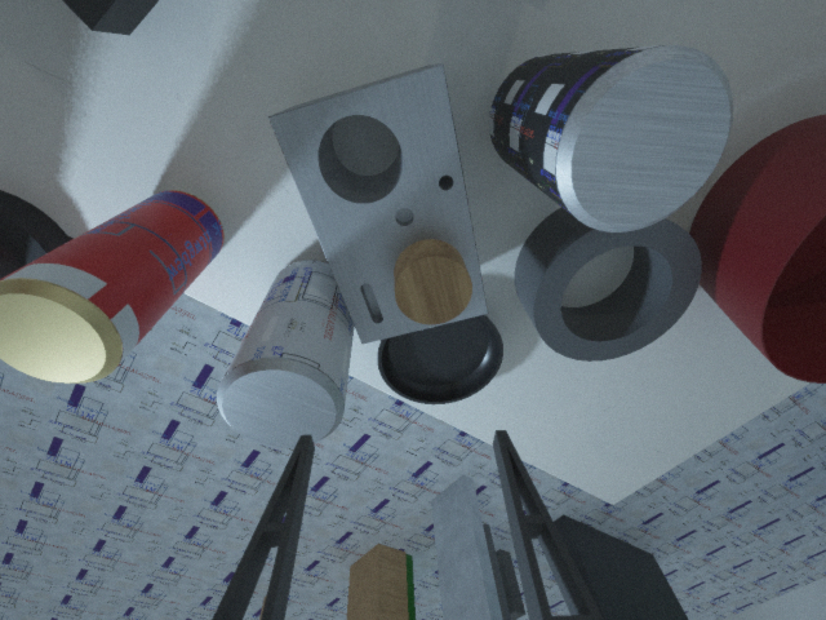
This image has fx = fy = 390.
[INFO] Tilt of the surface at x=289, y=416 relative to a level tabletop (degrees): 0
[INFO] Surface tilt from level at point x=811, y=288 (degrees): 80
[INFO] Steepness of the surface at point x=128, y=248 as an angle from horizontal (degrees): 90
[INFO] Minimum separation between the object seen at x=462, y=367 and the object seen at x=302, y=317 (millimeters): 28
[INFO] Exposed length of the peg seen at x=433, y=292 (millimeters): 24
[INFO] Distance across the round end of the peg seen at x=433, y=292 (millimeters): 43
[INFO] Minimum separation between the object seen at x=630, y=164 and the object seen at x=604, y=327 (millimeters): 32
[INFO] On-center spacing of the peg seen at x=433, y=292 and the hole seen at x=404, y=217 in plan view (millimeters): 37
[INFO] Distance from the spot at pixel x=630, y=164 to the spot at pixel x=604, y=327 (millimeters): 181
